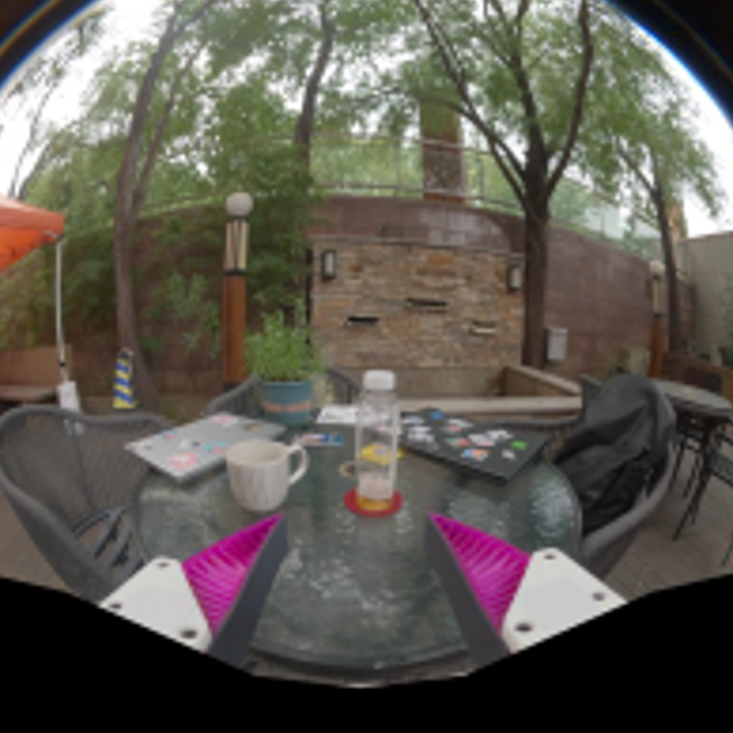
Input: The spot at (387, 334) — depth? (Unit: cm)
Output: Around 349 centimetres.
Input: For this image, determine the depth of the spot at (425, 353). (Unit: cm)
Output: 356 centimetres from the camera.
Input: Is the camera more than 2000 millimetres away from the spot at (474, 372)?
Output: Yes
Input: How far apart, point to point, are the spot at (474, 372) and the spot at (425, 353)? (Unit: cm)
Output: That's roughly 64 centimetres.
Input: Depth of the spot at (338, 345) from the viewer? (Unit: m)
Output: The depth is 3.46 metres.
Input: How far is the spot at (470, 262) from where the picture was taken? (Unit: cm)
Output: Somewhere near 346 centimetres.
